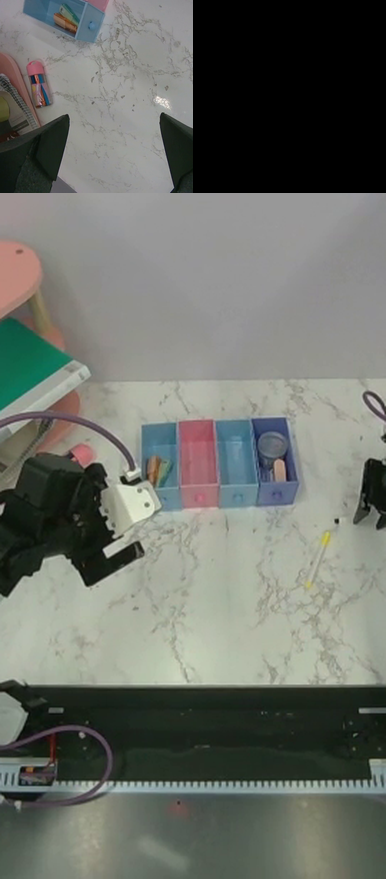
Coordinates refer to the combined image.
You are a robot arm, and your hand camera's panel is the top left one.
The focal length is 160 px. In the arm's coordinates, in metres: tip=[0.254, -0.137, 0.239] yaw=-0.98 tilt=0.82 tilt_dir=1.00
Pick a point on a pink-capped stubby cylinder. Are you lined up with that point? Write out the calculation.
Pink-capped stubby cylinder: at (39, 84)
Where the gripper would land if it went straight down: (154, 92)
Error right in the image ≈ -0.305 m
Error up in the image ≈ 0.014 m
Image right, in the arm's axes = (cos(yaw), sin(yaw)) = (cos(-0.98), sin(-0.98)) = (0.557, -0.830)
Image up, in the arm's axes = (-sin(yaw), cos(yaw)) = (0.830, 0.557)
Move = error right * image right + error up * image up = -0.305 * (0.557, -0.830) + 0.014 * (0.830, 0.557) = (-0.158, 0.261) m
Goal = tip + move = (0.254, -0.137) + (-0.158, 0.261) = (0.096, 0.124) m
Length of the move = sqrt((-0.158)^2 + 0.261^2) = 0.305 m
Lined up (within 0.02 m)? 0.305 >= 0.02, so no
